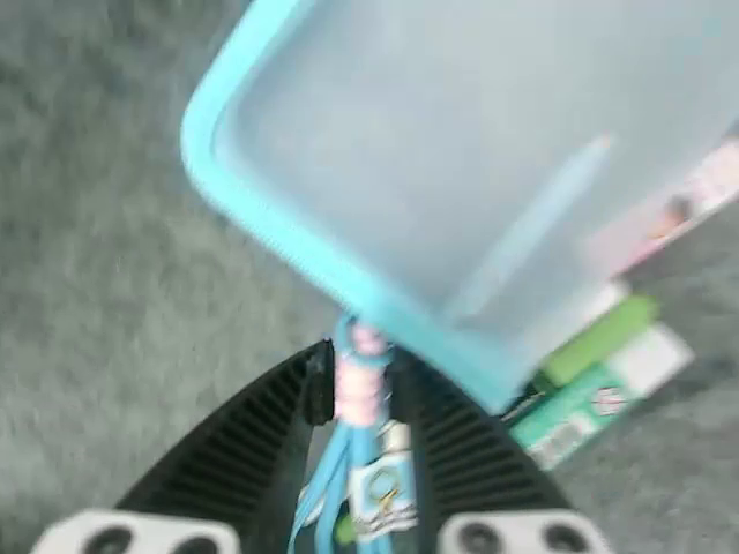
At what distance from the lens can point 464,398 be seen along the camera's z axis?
0.357ft

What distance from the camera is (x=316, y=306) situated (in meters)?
0.180

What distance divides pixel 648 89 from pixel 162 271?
17.1cm

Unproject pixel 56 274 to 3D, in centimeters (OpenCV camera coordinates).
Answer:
(-10.7, -0.1, 17.3)

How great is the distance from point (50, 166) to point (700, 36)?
212mm

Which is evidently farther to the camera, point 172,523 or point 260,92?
point 260,92

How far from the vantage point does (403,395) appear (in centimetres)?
11.3

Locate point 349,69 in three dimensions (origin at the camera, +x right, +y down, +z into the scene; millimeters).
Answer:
(-10, -65, 163)

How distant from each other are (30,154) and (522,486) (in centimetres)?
17.1

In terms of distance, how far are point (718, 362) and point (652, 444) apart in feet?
0.127

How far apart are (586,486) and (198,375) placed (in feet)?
0.495

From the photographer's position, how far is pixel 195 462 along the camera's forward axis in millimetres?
88

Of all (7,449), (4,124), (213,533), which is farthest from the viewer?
(7,449)

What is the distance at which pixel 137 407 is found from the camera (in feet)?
0.608

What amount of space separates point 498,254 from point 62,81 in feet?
0.488

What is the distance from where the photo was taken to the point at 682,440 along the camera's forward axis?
198 millimetres

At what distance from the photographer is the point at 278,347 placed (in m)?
0.182

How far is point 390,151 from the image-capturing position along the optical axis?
0.169 m

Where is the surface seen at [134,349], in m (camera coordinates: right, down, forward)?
(-0.085, 0.025, 0.180)

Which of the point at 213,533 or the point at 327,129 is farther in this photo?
the point at 327,129

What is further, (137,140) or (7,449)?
(7,449)

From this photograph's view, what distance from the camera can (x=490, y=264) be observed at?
0.179 metres

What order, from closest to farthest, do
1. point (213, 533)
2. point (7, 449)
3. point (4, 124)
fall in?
point (213, 533)
point (4, 124)
point (7, 449)
